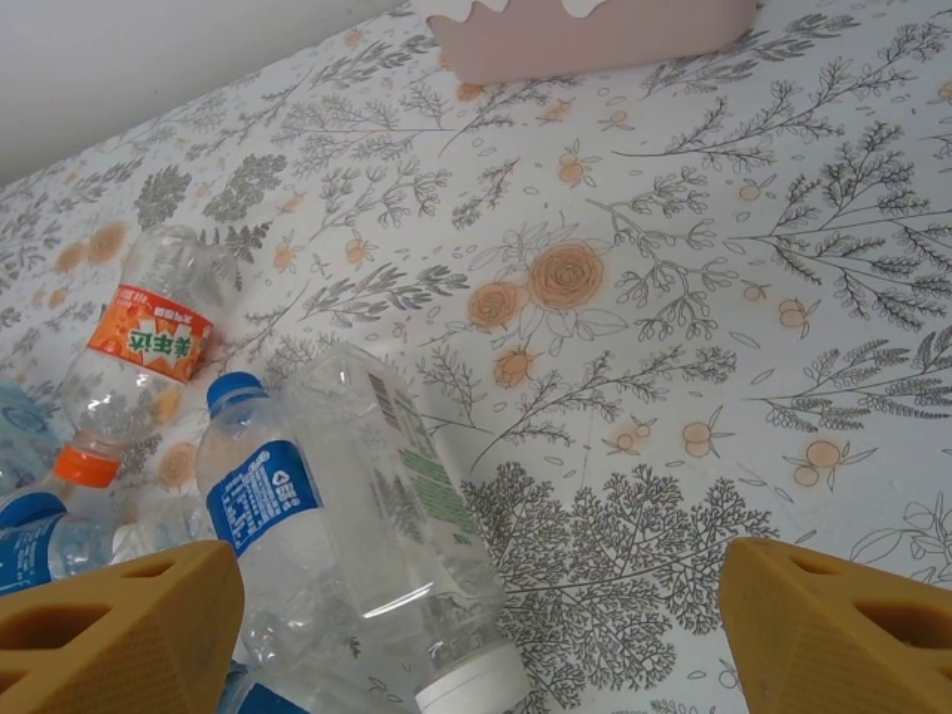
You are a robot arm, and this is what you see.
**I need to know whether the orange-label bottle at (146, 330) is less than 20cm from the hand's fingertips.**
No

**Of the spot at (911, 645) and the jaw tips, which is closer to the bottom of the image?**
The spot at (911, 645)

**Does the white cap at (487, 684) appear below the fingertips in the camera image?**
Yes

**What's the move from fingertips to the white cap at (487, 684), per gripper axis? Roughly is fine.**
0cm to the right, 12cm down, 6cm forward

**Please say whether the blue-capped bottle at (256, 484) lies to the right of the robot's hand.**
No

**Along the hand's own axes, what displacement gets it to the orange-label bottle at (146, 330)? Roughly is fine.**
19cm to the left, 6cm down, 23cm forward

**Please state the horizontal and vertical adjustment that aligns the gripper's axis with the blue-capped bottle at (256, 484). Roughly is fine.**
10cm to the left, 9cm down

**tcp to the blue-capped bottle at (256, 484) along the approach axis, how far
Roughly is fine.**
Around 14cm

